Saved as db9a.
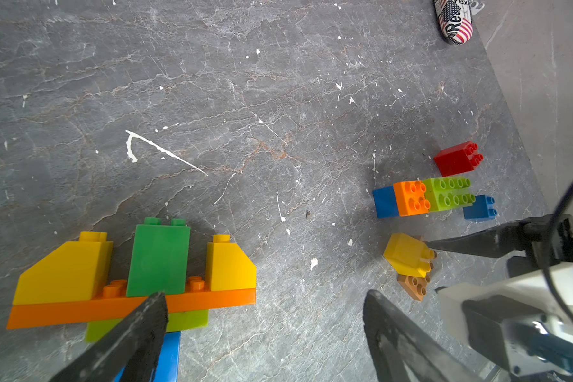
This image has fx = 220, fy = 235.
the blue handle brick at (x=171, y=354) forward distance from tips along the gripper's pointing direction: 0.7 cm.
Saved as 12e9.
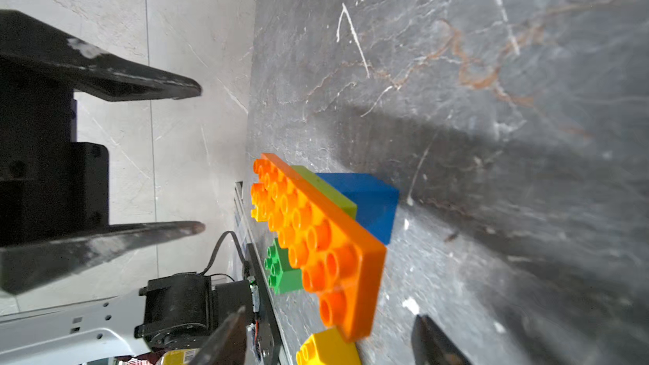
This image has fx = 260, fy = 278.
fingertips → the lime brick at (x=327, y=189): 5.6 cm.
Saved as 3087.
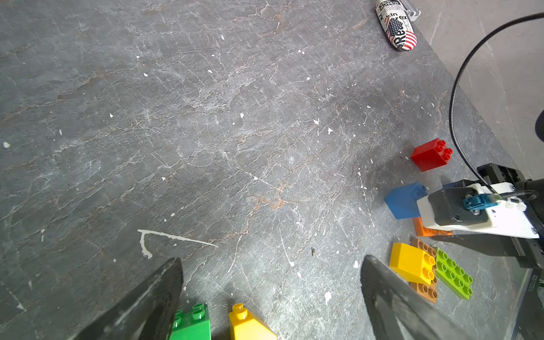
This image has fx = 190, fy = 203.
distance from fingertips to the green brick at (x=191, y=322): 8.8 cm.
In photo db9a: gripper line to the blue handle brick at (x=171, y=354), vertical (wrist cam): 4.9 cm down.
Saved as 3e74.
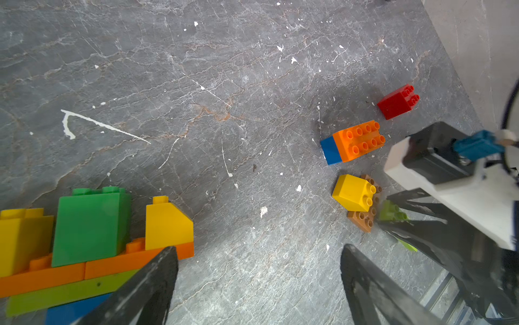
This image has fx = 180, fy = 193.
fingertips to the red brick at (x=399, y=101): 31.0 cm.
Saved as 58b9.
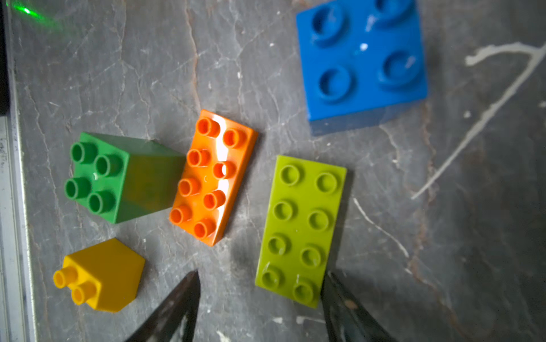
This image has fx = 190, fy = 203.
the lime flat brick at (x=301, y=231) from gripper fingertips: 3.1 cm.
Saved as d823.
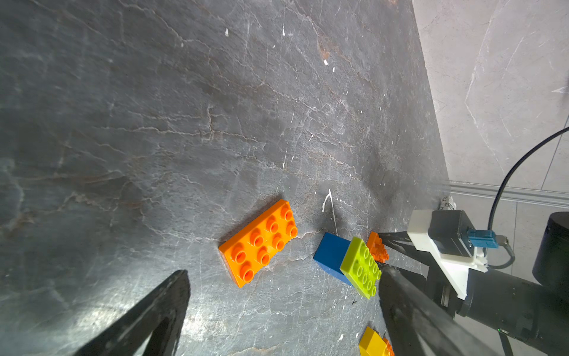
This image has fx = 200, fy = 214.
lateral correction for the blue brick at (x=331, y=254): Right.
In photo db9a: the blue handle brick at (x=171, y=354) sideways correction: 5.3 cm to the left.
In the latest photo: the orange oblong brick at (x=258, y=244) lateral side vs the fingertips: Left.
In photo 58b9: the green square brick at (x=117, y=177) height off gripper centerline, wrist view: 4.7 cm up.
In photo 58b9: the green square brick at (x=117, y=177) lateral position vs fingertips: 6.6 cm to the left.
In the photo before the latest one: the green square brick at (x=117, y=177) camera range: 8.5 cm.
